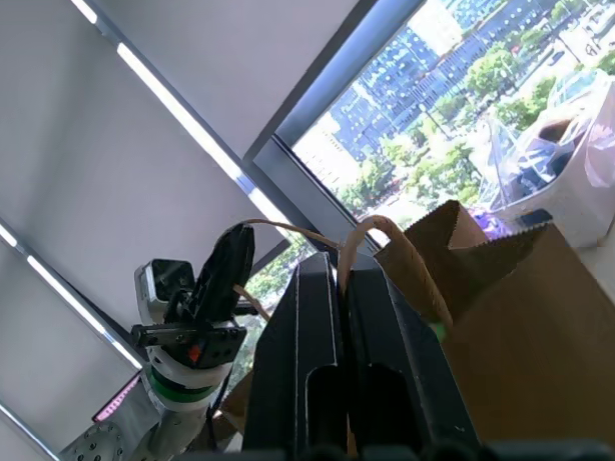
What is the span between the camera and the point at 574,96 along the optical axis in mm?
579

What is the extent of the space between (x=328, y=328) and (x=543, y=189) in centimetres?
49.5

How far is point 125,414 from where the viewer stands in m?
0.298

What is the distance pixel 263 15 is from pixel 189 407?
907 mm

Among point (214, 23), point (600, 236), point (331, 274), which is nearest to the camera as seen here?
point (331, 274)

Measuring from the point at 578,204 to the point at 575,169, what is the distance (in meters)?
0.042

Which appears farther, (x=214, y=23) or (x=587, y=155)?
(x=214, y=23)

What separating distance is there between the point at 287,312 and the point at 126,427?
0.946 ft

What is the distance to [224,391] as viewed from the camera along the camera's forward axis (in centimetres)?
32.9

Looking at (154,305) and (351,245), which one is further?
(154,305)

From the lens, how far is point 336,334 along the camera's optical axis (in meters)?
0.067

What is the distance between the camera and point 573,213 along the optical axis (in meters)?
0.471

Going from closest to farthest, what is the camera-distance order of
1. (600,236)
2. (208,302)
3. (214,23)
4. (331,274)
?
(331,274), (208,302), (600,236), (214,23)

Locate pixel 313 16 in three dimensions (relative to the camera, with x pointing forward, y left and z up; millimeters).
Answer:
(884, -13, 482)

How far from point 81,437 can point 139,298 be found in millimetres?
111

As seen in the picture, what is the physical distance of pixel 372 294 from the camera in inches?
2.92

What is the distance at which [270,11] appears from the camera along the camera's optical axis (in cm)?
92.1

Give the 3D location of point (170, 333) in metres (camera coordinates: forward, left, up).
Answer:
(0.275, 0.096, -0.072)

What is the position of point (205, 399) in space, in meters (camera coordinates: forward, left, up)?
(0.303, 0.078, -0.131)

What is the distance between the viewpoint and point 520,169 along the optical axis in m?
0.530

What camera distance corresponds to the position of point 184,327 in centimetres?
27.6

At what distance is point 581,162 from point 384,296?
51.2 centimetres

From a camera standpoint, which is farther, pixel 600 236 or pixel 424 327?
pixel 600 236
